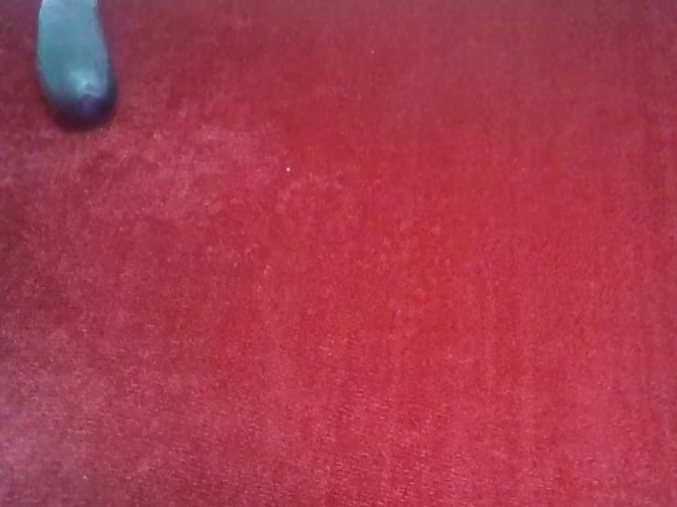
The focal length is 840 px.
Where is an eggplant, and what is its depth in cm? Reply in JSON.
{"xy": [74, 52], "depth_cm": 50.2}
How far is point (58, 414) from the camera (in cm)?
41.0
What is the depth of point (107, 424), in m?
0.405
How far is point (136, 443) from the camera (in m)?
0.398
